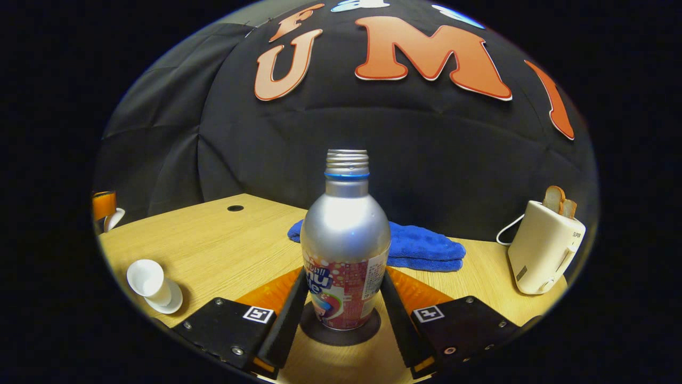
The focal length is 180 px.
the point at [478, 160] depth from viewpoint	0.26 metres
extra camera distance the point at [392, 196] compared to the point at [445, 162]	0.08 metres
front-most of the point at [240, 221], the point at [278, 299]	the point at [278, 299]
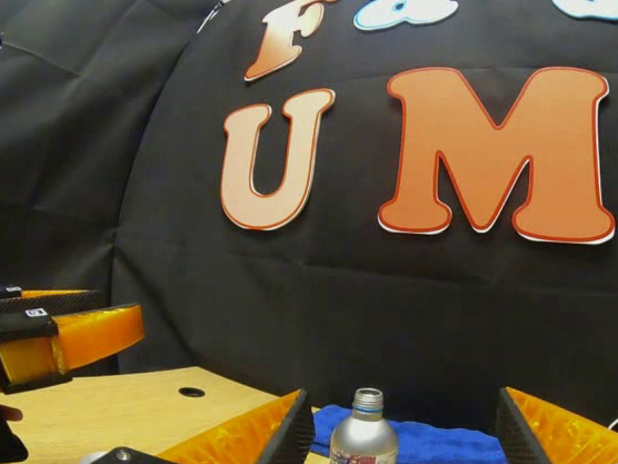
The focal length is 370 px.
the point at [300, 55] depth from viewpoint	0.78 metres
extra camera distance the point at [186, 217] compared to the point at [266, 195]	0.14 metres
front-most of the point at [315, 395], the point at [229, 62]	the point at [315, 395]
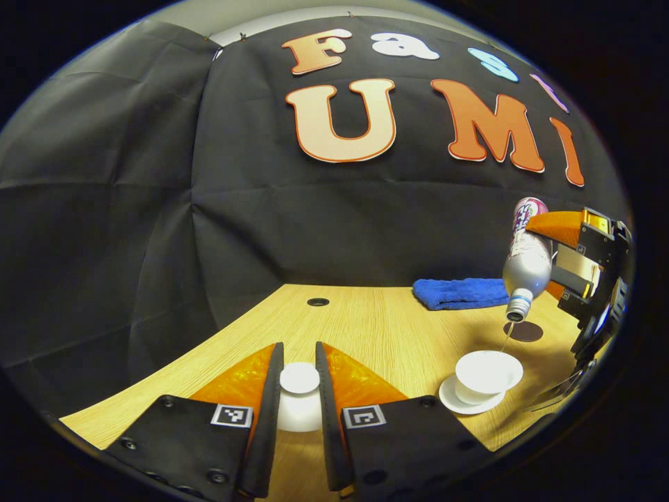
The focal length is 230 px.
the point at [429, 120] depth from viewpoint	0.48 metres
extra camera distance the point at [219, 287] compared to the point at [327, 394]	0.58 metres
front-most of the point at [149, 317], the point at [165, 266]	the point at [149, 317]
